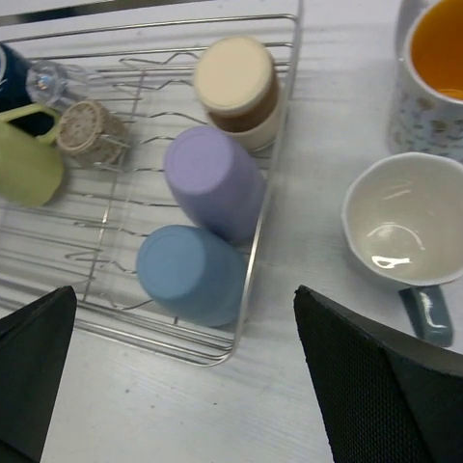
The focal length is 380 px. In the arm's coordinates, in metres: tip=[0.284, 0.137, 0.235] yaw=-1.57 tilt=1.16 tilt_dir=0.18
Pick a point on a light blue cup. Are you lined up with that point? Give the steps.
Light blue cup: at (190, 270)
Going straight down, the gripper lands at: (275, 313)
Error right in the picture ≈ -0.031 m
Error up in the picture ≈ 0.020 m
Picture right, in the arm's axes = (cos(yaw), sin(yaw)) = (cos(-1.57), sin(-1.57)) = (0.001, -1.000)
Picture up, in the arm's axes = (-sin(yaw), cos(yaw)) = (1.000, 0.001)
Move = error right × picture right + error up × picture up = -0.031 × (0.001, -1.000) + 0.020 × (1.000, 0.001) = (0.020, 0.031) m
New position = tip + move = (0.284, 0.137) + (0.020, 0.031) = (0.304, 0.168) m
Length of the move = √(0.020² + 0.031²) = 0.037 m
Lined up (within 0.02 m)? 0.037 ≥ 0.02, so no
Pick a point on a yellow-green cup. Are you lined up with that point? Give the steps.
Yellow-green cup: at (25, 176)
Going straight down, the gripper lands at: (275, 313)
Error right in the picture ≈ -0.243 m
Error up in the picture ≈ 0.143 m
Picture right, in the arm's axes = (cos(yaw), sin(yaw)) = (cos(-1.57), sin(-1.57)) = (0.001, -1.000)
Picture up, in the arm's axes = (-sin(yaw), cos(yaw)) = (1.000, 0.001)
Move = error right × picture right + error up × picture up = -0.243 × (0.001, -1.000) + 0.143 × (1.000, 0.001) = (0.143, 0.243) m
New position = tip + move = (0.284, 0.137) + (0.143, 0.243) = (0.427, 0.380) m
Length of the move = √(0.143² + 0.243²) = 0.282 m
Lined up (within 0.02 m)? 0.282 ≥ 0.02, so no
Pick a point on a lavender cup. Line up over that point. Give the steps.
Lavender cup: at (215, 180)
Going straight down, the gripper lands at: (275, 313)
Error right in the picture ≈ -0.014 m
Error up in the picture ≈ 0.080 m
Picture right, in the arm's axes = (cos(yaw), sin(yaw)) = (cos(-1.57), sin(-1.57)) = (0.001, -1.000)
Picture up, in the arm's axes = (-sin(yaw), cos(yaw)) = (1.000, 0.001)
Move = error right × picture right + error up × picture up = -0.014 × (0.001, -1.000) + 0.080 × (1.000, 0.001) = (0.080, 0.014) m
New position = tip + move = (0.284, 0.137) + (0.080, 0.014) = (0.364, 0.151) m
Length of the move = √(0.080² + 0.014²) = 0.081 m
Already lined up (within 0.02 m)? 0.081 ≥ 0.02, so no
